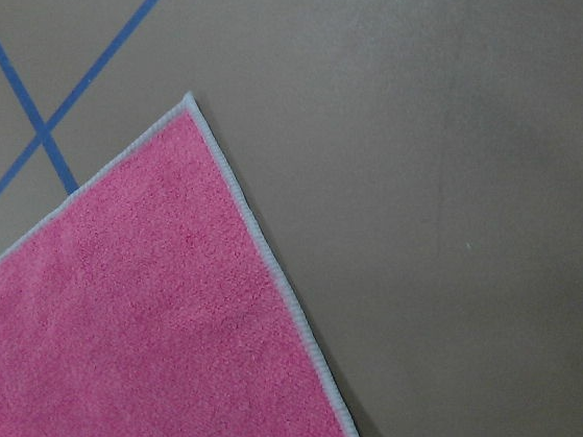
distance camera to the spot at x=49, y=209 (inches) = 12.8
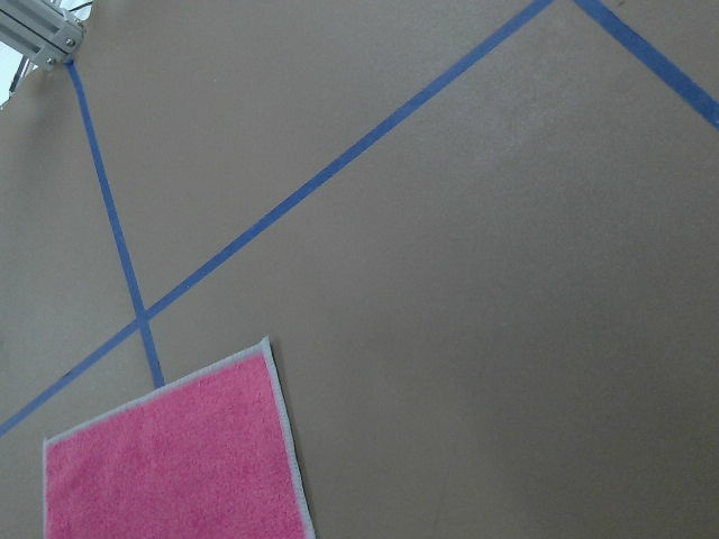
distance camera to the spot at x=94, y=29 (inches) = 23.2
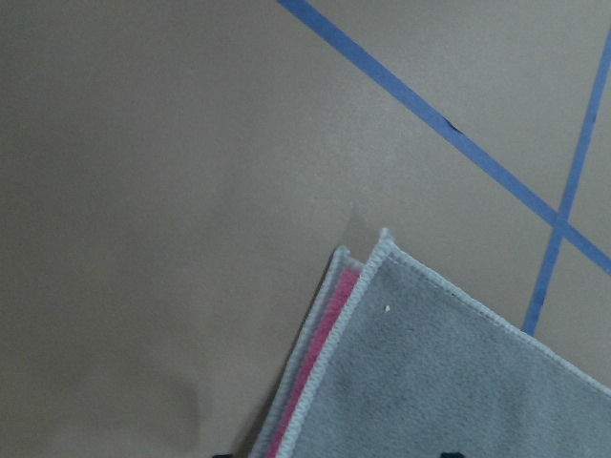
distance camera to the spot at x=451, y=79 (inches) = 9.4
